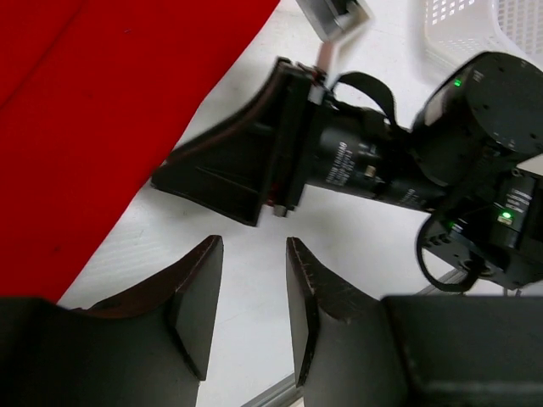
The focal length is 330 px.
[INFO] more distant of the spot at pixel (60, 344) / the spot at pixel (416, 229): The spot at pixel (416, 229).
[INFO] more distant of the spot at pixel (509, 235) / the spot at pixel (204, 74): The spot at pixel (204, 74).
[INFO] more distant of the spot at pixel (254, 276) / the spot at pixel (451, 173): The spot at pixel (254, 276).
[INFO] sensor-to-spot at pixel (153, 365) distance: 64 mm.
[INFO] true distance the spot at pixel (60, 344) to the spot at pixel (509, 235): 248 mm.
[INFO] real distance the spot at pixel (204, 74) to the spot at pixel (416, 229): 390 mm.
